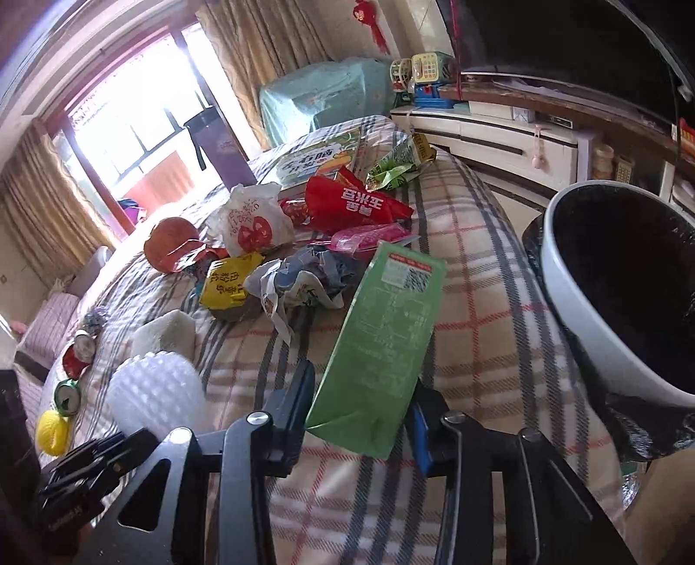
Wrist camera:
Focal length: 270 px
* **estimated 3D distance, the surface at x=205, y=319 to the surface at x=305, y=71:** 2.3 metres.
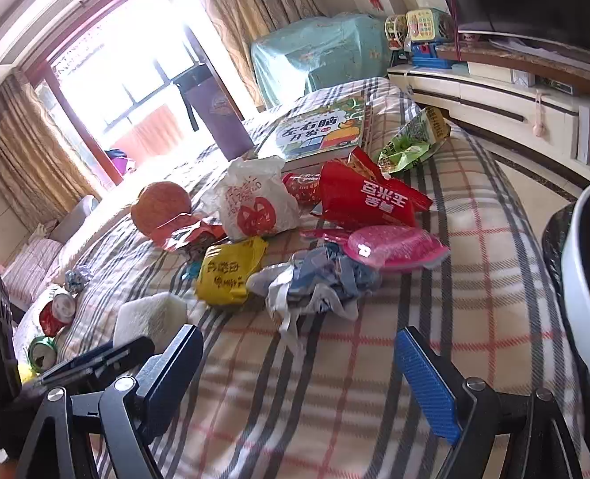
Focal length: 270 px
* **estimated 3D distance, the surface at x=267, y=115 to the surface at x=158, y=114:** 3.5 metres.
